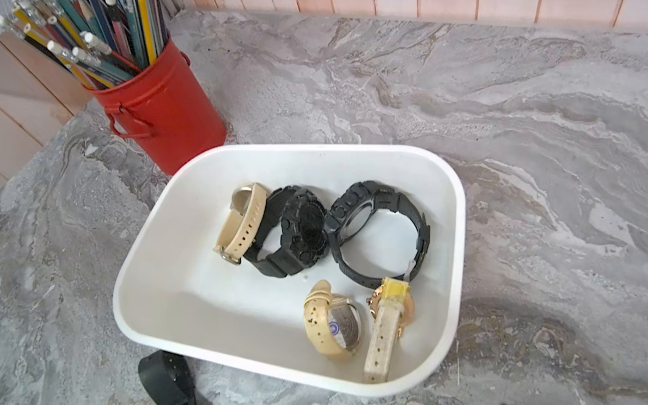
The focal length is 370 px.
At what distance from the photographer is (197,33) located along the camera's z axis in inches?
24.85

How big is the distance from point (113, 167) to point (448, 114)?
16.44 inches

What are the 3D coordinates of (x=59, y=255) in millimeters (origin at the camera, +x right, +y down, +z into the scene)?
(-298, 57, 425)

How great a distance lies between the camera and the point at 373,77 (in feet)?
1.443

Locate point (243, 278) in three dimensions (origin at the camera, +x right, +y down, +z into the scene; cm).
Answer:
(-7.2, 6.5, 33.1)

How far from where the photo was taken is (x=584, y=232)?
0.872ft

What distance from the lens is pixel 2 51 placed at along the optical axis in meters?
0.545

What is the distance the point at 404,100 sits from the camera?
0.402m

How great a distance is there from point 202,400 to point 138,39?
0.961 feet

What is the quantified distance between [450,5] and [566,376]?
41.0 cm

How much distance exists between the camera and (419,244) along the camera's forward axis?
271mm

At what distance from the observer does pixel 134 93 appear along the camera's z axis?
35.8cm

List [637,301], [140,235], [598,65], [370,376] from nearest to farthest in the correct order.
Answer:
[370,376], [637,301], [140,235], [598,65]

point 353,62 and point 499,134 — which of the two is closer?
point 499,134

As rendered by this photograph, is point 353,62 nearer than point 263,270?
No

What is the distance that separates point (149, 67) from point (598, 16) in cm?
45.3

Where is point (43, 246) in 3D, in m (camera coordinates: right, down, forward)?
(-0.326, 0.049, 0.441)

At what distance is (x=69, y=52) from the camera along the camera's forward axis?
300 millimetres

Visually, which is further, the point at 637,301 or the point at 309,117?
the point at 309,117

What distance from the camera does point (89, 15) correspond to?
1.024ft

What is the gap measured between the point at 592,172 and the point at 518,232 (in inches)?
3.19

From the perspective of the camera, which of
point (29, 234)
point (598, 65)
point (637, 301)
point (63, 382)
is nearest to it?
point (637, 301)
